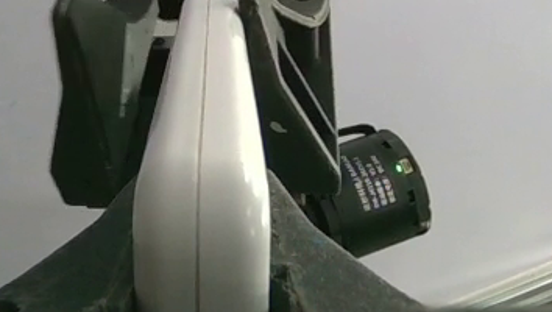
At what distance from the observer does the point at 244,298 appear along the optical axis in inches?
3.23

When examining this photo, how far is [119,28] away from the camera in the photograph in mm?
203

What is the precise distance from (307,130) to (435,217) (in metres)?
0.78

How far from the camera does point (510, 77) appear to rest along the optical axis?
3.001 feet

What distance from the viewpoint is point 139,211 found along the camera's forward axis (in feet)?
0.28

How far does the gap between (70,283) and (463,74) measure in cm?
86.7

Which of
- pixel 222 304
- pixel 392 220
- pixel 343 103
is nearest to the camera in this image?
pixel 222 304

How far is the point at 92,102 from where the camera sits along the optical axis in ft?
0.62

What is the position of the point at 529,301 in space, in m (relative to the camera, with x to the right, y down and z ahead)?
(0.349, 0.199, 0.987)

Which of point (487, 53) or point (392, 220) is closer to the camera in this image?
point (392, 220)

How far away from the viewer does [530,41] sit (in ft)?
2.97

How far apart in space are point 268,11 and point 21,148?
0.67m

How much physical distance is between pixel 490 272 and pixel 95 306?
98.0cm

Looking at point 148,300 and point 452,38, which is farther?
point 452,38

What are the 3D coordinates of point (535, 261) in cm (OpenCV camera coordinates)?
(36.7, 14.7, 100.9)

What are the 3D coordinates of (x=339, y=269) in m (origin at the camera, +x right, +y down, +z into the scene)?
(0.008, 0.015, 0.092)

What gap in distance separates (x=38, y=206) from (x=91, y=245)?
763 millimetres

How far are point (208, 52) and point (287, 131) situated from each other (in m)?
0.08

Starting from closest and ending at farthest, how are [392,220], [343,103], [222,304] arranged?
[222,304] < [392,220] < [343,103]

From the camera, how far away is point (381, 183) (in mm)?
327

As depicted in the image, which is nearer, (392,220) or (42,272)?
(42,272)

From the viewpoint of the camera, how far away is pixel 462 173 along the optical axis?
940 mm

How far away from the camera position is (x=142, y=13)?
0.26 m
